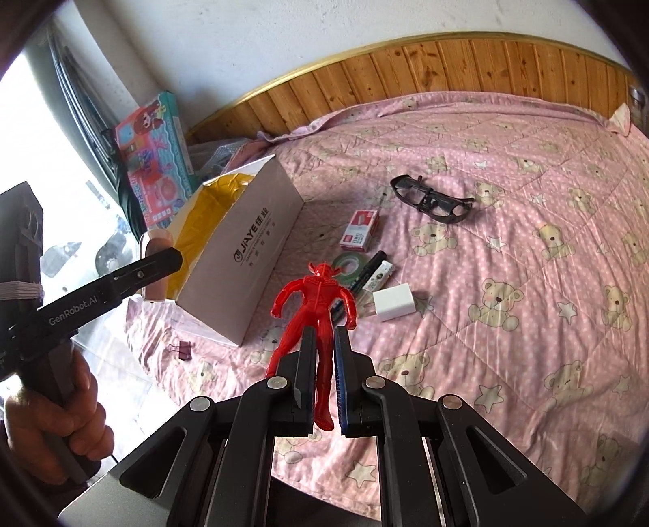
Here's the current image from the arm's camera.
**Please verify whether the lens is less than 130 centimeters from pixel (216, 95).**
yes

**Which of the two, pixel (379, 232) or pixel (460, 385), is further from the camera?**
pixel (379, 232)

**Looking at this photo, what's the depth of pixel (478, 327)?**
22 centimeters

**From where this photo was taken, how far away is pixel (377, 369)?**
24 centimeters

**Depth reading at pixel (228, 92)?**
70 centimeters

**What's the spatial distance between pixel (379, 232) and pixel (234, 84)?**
78 centimeters

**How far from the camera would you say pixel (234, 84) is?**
66 centimeters

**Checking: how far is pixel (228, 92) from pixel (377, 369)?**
96 centimeters

